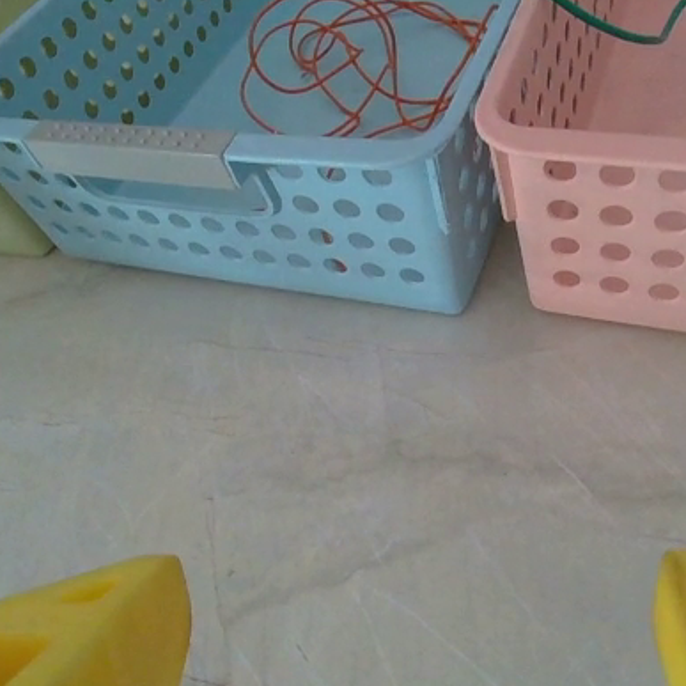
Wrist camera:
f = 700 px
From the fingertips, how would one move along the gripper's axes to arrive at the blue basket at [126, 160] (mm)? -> 88 to the left / 24 up / 145 forward
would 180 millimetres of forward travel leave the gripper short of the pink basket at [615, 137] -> No.
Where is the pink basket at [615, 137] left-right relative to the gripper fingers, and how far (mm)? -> 48 to the right
